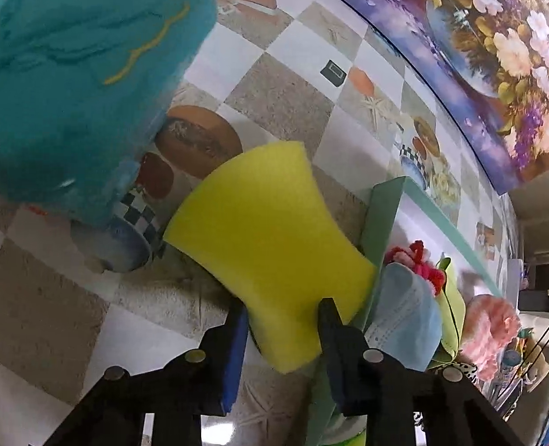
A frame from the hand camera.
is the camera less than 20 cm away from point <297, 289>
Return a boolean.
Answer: true
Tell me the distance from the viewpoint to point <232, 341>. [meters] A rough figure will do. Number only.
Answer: 0.09
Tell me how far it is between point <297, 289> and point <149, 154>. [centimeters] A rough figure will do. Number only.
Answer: 10
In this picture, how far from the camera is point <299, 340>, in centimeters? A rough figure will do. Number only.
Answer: 12
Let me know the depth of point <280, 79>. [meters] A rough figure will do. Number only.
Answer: 0.17
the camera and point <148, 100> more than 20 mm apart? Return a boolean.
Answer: true
